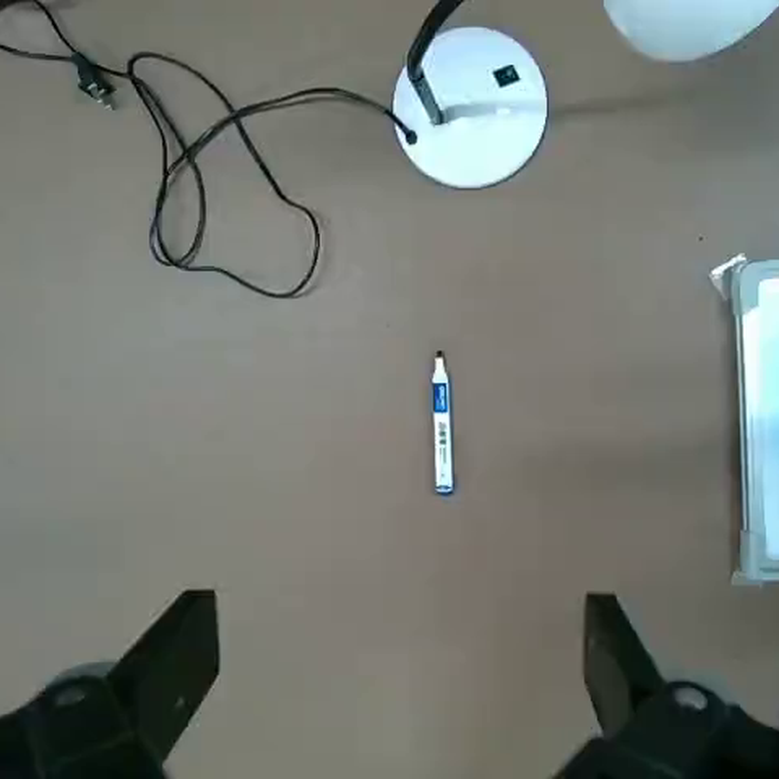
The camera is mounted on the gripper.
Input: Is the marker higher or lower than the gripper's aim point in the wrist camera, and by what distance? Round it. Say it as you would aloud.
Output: one centimetre up
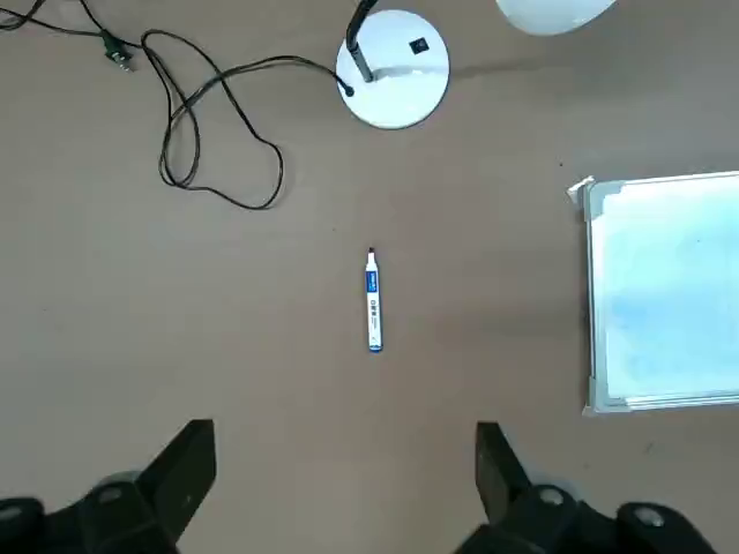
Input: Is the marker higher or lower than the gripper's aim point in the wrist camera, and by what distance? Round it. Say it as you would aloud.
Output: one centimetre up
